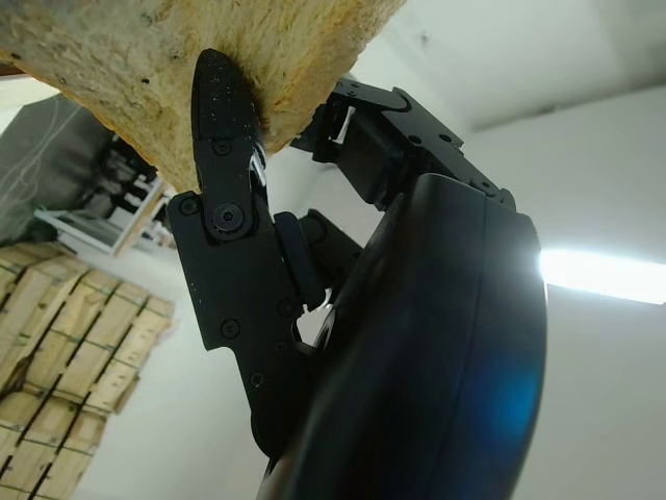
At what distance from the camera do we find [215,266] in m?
0.073

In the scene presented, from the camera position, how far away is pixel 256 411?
0.068 m

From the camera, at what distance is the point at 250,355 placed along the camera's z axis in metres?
0.070

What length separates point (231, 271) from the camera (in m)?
0.073

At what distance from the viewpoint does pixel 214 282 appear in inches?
2.85

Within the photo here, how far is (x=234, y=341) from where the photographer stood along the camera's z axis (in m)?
0.070

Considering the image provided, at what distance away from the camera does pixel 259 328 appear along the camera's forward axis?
0.072 meters

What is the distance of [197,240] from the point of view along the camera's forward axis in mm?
74

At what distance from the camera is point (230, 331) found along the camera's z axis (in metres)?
0.071
